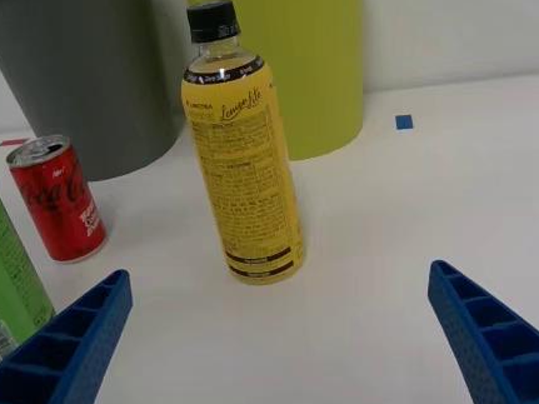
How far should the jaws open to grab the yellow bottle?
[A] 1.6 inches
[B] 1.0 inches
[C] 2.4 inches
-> [C]
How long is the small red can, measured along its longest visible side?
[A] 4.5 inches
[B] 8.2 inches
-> [A]
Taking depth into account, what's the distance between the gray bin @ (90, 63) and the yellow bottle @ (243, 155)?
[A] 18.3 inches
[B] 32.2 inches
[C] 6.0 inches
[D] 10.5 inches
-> [D]
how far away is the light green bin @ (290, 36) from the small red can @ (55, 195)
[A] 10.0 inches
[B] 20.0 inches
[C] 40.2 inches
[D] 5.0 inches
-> [A]
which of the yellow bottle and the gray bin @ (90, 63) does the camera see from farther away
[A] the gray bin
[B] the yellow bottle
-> [A]
